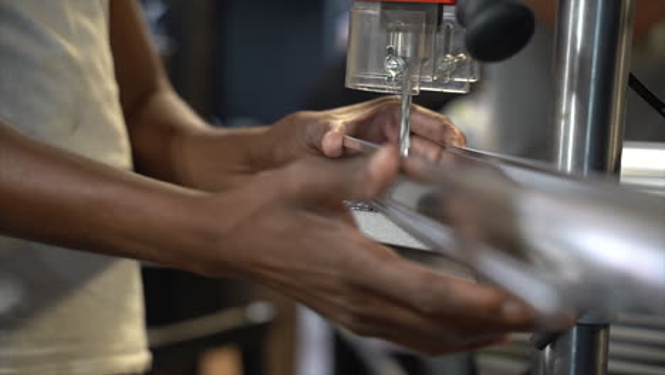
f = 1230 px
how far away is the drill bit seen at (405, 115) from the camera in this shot Approximately 79.6 cm
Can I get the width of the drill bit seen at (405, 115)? Approximately 0.6 cm
